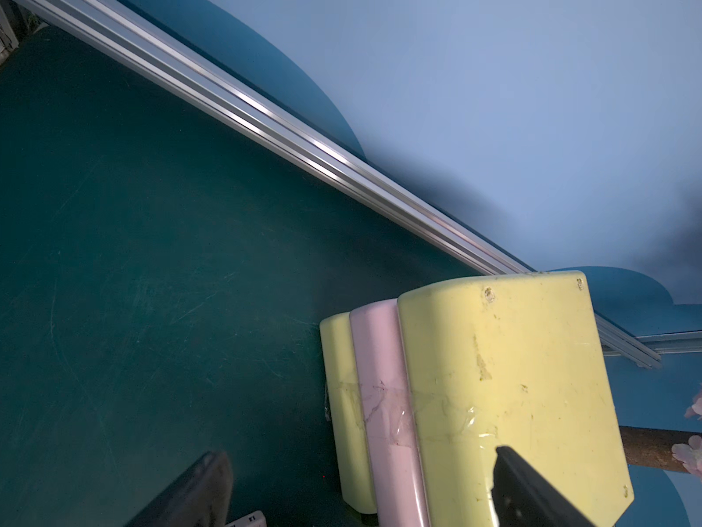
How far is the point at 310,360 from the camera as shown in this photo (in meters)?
0.357

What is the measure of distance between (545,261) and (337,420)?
44.6 centimetres

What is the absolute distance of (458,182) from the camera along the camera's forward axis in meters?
0.416

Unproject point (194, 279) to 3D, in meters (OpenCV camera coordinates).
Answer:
(-0.165, 0.017, 0.320)

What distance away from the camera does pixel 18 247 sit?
26.3 cm

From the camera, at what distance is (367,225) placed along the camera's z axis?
44.7 cm

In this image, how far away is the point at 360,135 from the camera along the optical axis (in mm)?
389

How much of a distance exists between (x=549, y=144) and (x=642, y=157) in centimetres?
10.1

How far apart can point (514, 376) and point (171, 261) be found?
0.328 metres

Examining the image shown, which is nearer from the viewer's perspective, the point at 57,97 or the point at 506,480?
the point at 506,480

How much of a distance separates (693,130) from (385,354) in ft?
1.228

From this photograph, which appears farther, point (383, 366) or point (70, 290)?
point (70, 290)

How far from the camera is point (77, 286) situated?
275 mm

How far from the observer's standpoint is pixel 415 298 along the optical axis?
21.2 cm

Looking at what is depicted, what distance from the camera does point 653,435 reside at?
0.394m

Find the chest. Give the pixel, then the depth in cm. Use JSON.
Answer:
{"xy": [506, 388], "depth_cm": 18.7}

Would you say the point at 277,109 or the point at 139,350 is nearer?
the point at 139,350

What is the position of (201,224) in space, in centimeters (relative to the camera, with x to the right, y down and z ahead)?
(-16.6, -4.0, 33.7)
